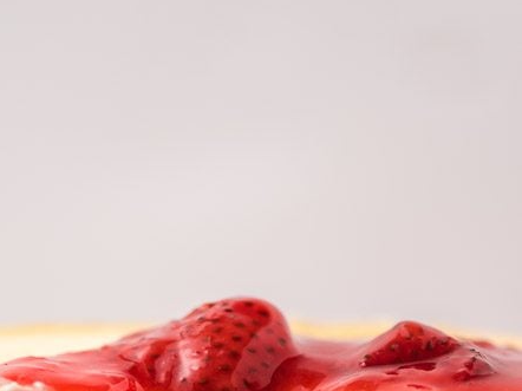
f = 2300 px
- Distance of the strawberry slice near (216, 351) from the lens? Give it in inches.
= 15.1
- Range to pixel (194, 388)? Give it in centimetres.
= 38.0
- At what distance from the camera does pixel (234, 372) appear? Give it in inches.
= 15.0
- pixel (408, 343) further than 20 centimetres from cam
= Yes
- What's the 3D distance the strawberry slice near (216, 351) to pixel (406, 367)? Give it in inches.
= 1.3
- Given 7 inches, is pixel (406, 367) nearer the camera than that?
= No
